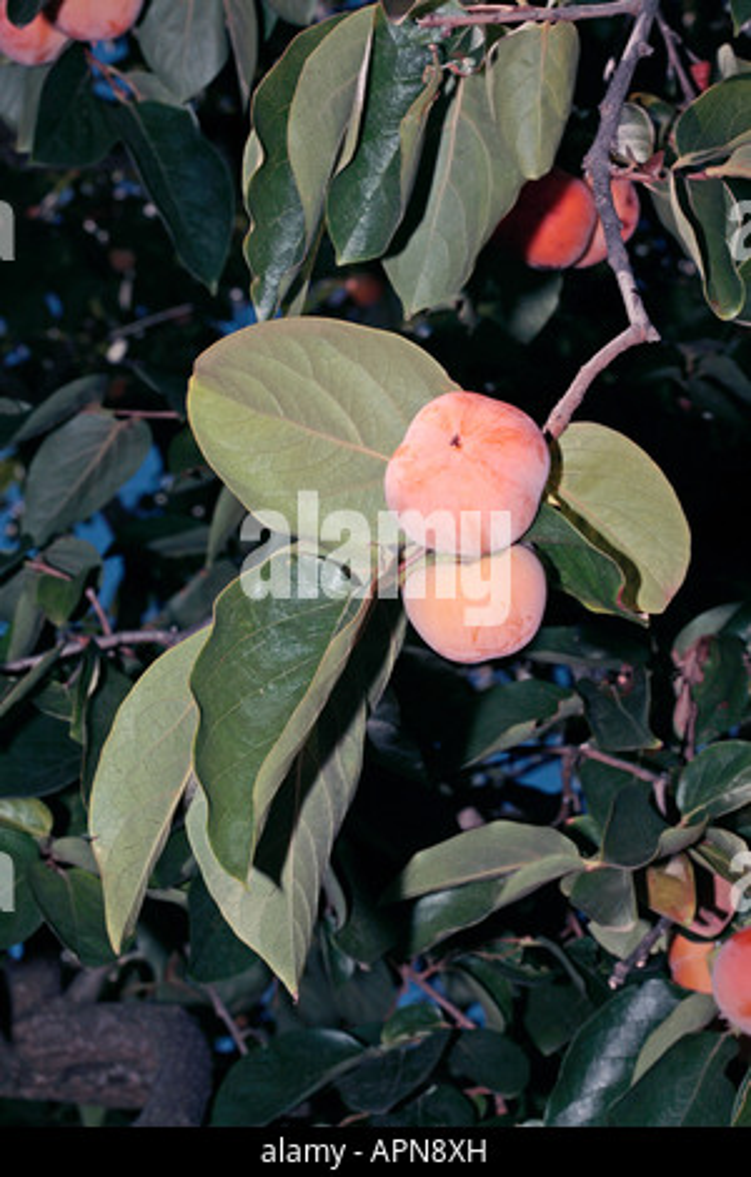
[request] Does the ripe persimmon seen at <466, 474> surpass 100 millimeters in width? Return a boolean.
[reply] False
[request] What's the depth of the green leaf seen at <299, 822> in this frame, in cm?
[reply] 81.8 centimeters or so.
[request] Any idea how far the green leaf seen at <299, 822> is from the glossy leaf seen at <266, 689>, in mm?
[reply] The distance is about 76 millimeters.
